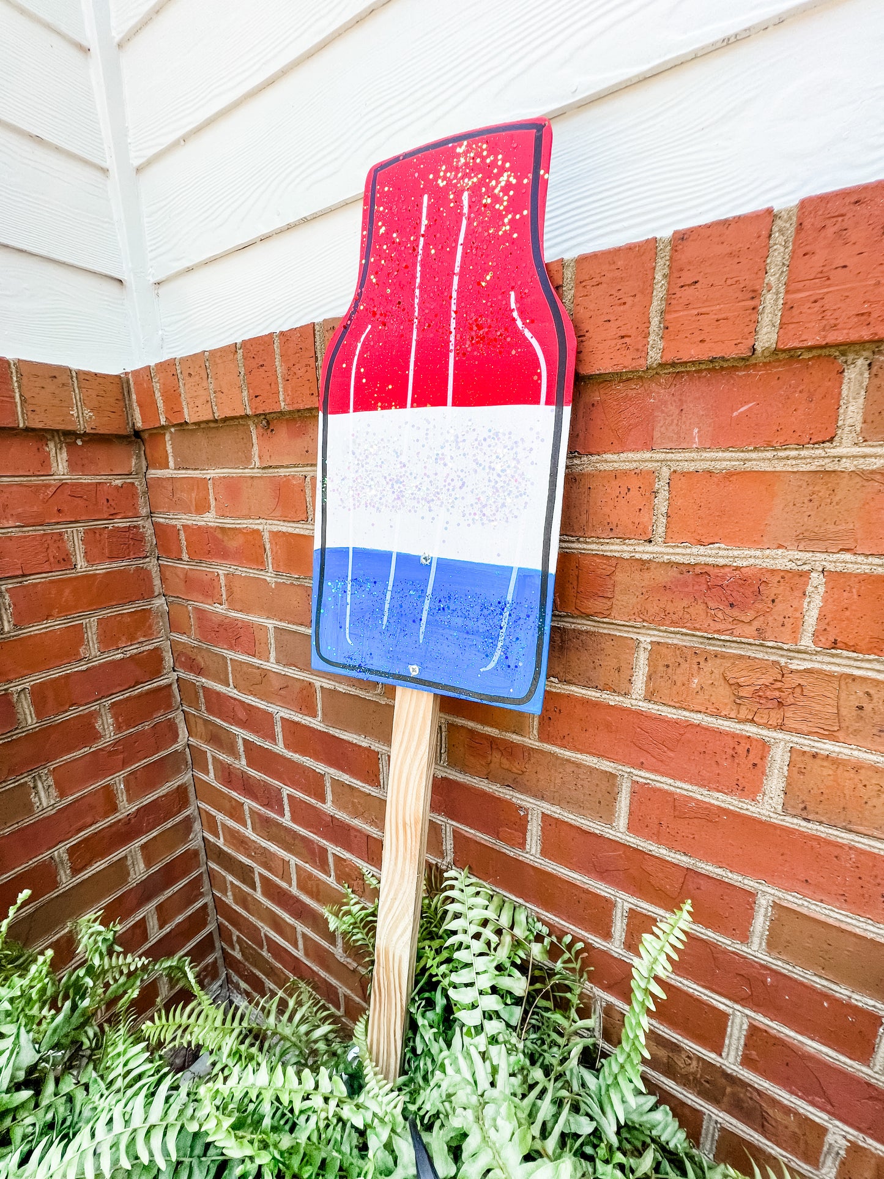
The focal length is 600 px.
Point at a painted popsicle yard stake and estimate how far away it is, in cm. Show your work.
Position in the image: (440, 473)
Endpoints: (390, 1074), (468, 133)
Size in pixels = sqrt((468 - 390)^2 + (1074 - 133)^2) = 944 px
Physical size: about 73.0 cm
Distance from the camera = focal length * physical size / size in pixels = 600 * 73.0 / 944 = 46.4 cm
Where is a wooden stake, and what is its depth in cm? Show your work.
Position in the image: (403, 872)
Endpoints: (385, 1077), (418, 694)
Size in pixels = sqrt((418 - 385)^2 + (1077 - 694)^2) = 384 px
Physical size: about 32.9 cm
Distance from the camera = focal length * physical size / size in pixels = 600 * 32.9 / 384 = 51.4 cm
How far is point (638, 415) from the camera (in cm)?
43.7
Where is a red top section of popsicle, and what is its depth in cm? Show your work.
Position in the image: (455, 282)
Endpoints: (422, 404), (498, 126)
Size in pixels = sqrt((498 - 422)^2 + (404 - 126)^2) = 288 px
Physical size: about 21.4 cm
Distance from the camera = focal length * physical size / size in pixels = 600 * 21.4 / 288 = 44.6 cm
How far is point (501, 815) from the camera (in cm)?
57.4
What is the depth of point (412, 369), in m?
0.468
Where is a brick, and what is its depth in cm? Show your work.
Position in the image: (709, 408)
Endpoints: (571, 422), (839, 396)
Size in pixels = sqrt((839 - 571)^2 + (422 - 396)^2) = 269 px
Physical size: about 18.6 cm
Distance from the camera = focal length * physical size / size in pixels = 600 * 18.6 / 269 = 41.5 cm
